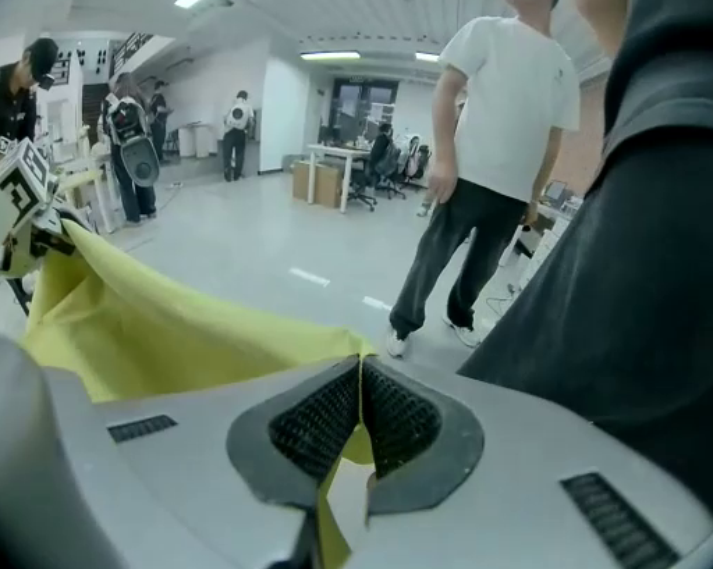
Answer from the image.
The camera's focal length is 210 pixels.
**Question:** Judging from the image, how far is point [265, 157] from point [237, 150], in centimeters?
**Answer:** 72.6 cm

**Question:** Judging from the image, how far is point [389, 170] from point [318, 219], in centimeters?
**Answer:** 109.7 cm

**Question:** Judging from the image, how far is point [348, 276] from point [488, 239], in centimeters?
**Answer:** 94.1 cm

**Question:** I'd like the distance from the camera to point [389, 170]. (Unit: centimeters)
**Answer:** 235.4 cm

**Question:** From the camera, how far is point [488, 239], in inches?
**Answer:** 28.2 in

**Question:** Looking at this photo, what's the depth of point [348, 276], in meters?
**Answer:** 1.463 m

